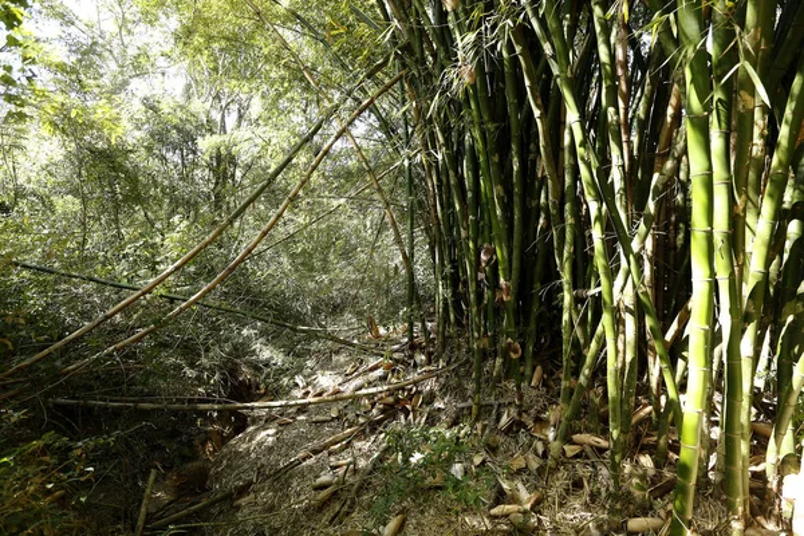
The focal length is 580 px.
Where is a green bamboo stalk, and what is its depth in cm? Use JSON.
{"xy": [591, 194], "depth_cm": 307.5}
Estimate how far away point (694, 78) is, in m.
2.444
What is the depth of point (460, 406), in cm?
437.1
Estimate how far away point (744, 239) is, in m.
2.742
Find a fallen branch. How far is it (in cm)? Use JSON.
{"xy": [251, 405], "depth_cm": 480.2}
